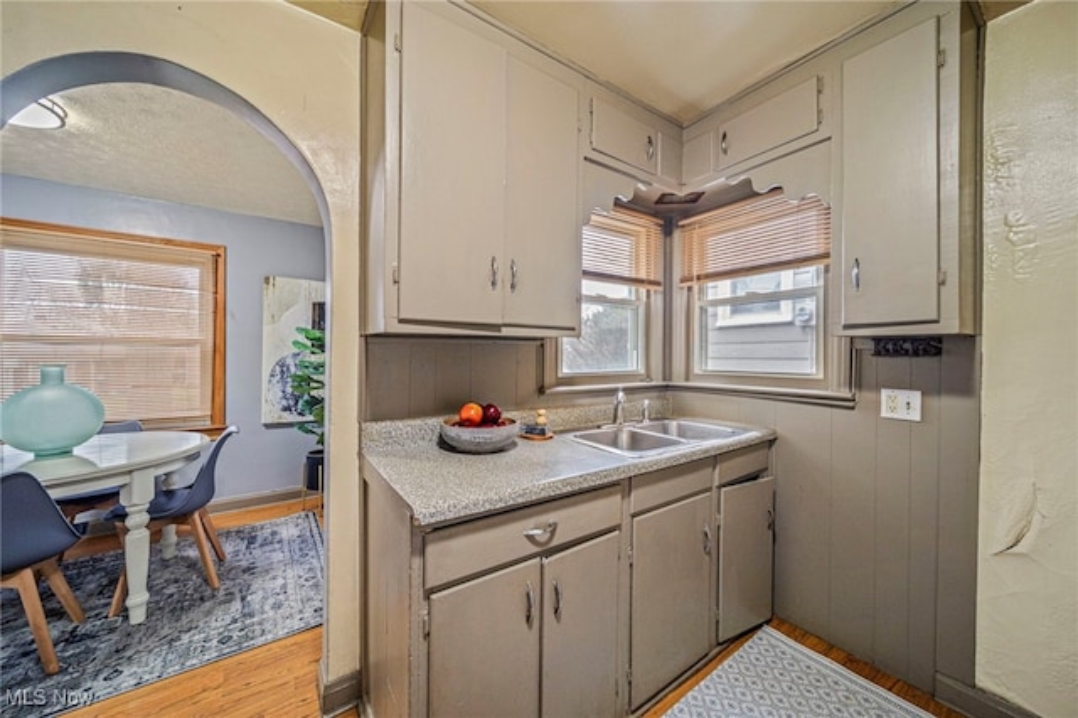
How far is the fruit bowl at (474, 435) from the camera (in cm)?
150.3
